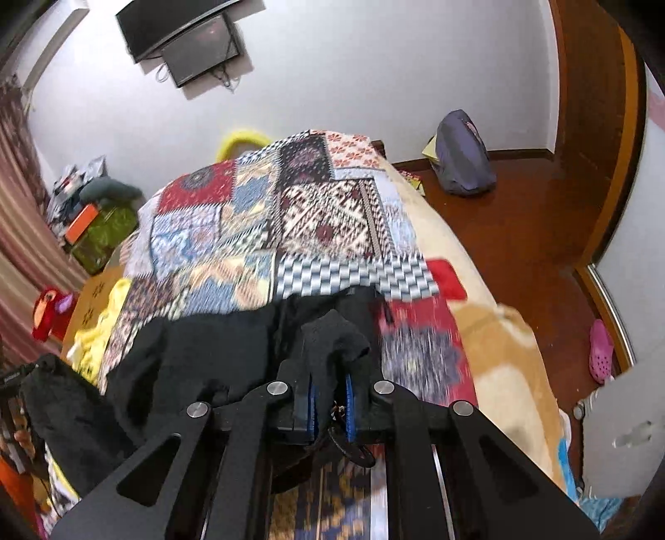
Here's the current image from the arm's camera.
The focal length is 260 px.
So how far is pixel x=255, y=214 from pixel x=498, y=192, in inches? No need to be exact. Digits only. 51
how far away is the purple bag from the camera in this shot
I need it in inches. No need to be exact. Digits only. If something is missing from the image, reply absent. 42
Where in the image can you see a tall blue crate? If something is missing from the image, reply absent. absent
